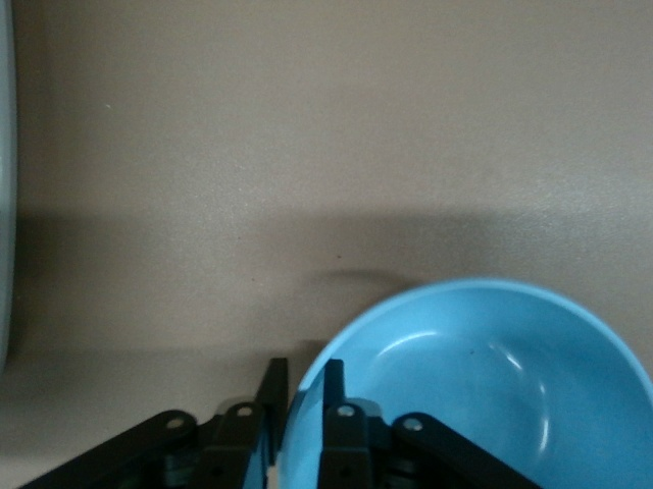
<question>Can you tell how far the spot at (120,469) is from the camera, in centimeters? Return JSON.</question>
<answer>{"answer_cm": 9.3}</answer>
<question>Q: distance between the spot at (194,210) and the spot at (120,469), in centimeters? Return JSON.</question>
<answer>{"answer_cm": 10.4}</answer>
<question>The spot at (194,210) is it farther from camera than the spot at (173,437)? Return JSON.</question>
<answer>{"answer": true}</answer>
<question>Find out if the spot at (391,410) is farther than 20 cm from the camera
Return JSON.</question>
<answer>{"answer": false}</answer>
